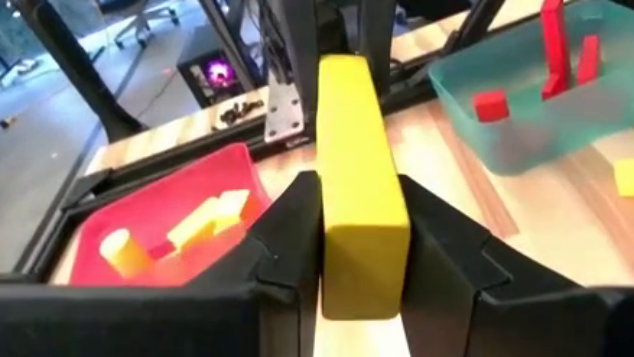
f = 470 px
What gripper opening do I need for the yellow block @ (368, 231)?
1.5 centimeters
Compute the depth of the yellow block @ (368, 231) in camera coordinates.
8.1 centimeters
